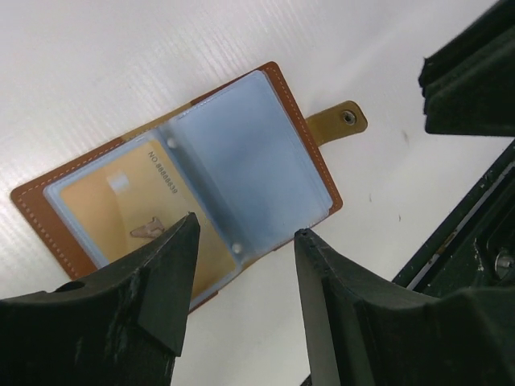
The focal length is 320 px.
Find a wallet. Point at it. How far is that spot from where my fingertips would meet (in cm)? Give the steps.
Where the fingertips would meet: pixel (246, 236), depth ≈ 14.9 cm
Wallet: pixel (233, 157), depth ≈ 18.4 cm
Ahead = object depth − fingertip depth = 18.4 − 14.9 = 3.5 cm
Right of the fingertips ≈ -0.9 cm
Down from the fingertips ≈ -4.2 cm
Total distance = √(ahead² + right² + down²) = √(3.5² + (-0.9)² + (-4.2)²) = 5.5 cm
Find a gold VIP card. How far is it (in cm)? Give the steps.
Position in the image: (121, 201)
Edge pixels: (93, 260), (193, 197)
Size in the image = √((193 − 93)² + (260 − 197)²) = 118 px
Actual size ≈ 6.0 cm
Distance = focal length × actual size ÷ size in the image = 320 × 6.0 ÷ 118 = 16.3 cm
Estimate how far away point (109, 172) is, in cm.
15.9
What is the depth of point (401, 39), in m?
0.252
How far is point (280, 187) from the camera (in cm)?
19.2
